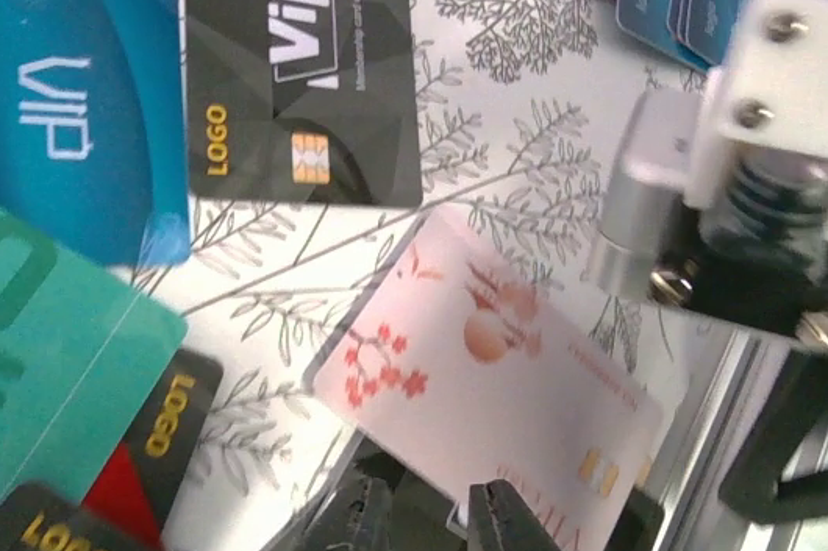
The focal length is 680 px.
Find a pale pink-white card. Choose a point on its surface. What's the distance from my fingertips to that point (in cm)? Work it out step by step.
Where the fingertips would meet: pixel (431, 517), depth ≈ 9.5 cm
Pale pink-white card: pixel (463, 372), depth ≈ 15.8 cm
Forward = object depth - fingertip depth = 15.8 - 9.5 = 6.3 cm
Right of the fingertips ≈ 0.9 cm
Down from the fingertips ≈ -1.1 cm
Distance = sqrt(forward^2 + right^2 + down^2) = sqrt(6.3^2 + 0.9^2 + (-1.1)^2) = 6.5 cm
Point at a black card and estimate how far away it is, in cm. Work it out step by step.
Pixel: (297, 2)
Edges: (188, 55), (411, 52)
Size in the image = sqrt((411 - 188)^2 + (55 - 52)^2) = 223 px
True size ≈ 5.3 cm
Distance = focal length * true size / size in the image = 680 * 5.3 / 223 = 16.2 cm
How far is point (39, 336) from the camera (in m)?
0.12
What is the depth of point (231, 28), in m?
0.15
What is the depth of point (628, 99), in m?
0.20
